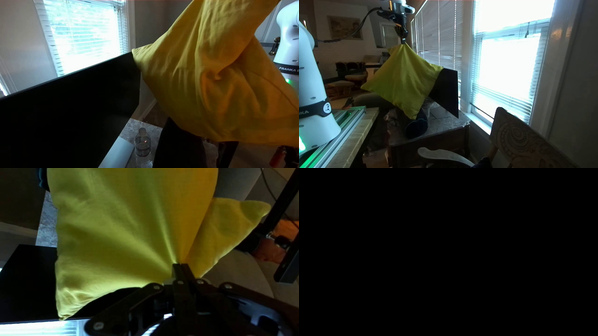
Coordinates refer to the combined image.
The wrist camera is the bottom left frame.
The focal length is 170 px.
What's the distance to the point at (189, 287) from the camera position in meters? Leave out the unit.
0.123
Between the black screen near (28, 284) and the point at (34, 181), which is at greater depth?
point at (34, 181)
I'd like the distance from the camera to the grey TV stand near (48, 222). Answer in meters. Leave out the unit.
0.712
How far is the point at (28, 217) from me, looking through this camera in meters? Leave out the unit.
1.176
How far away does the point at (166, 316) sit from the point where this was shot in meters? Leave out the unit.
0.126
What's the range from the camera to the point at (39, 321) in meters? Leave out the unit.
0.372
